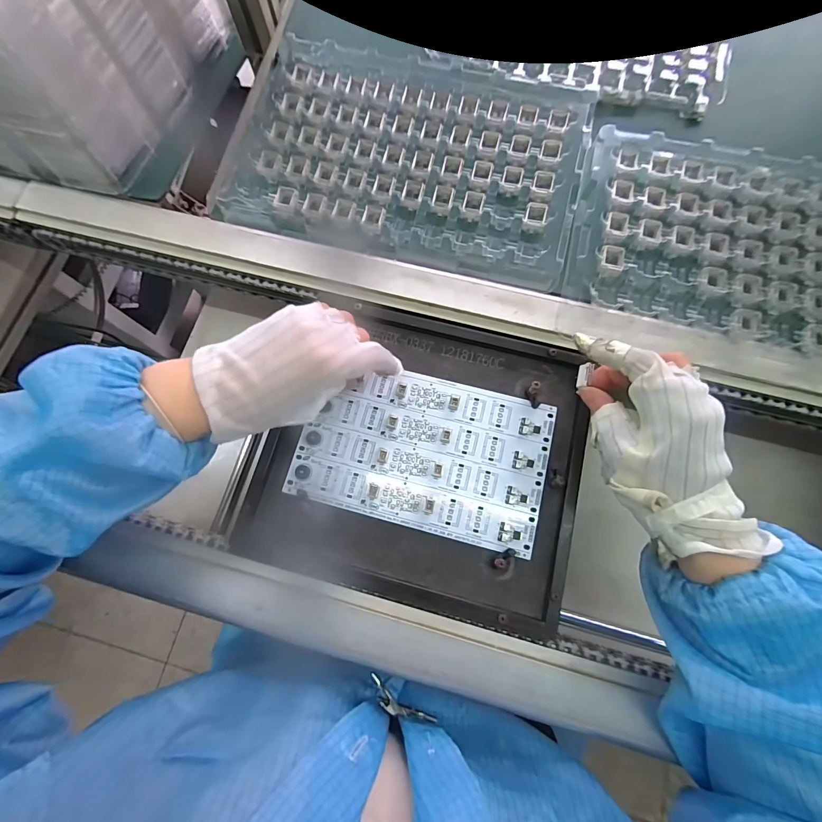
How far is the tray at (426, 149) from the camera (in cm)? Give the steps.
Endpoints: (245, 129), (577, 195)
True size ≈ 33.2 cm
Apparent size = sqrt((577 - 245)^2 + (195 - 129)^2) = 338 px
Focal length ≈ 380 px
Distance = focal length * true size / apparent size = 380 * 33.2 / 338 = 37.3 cm
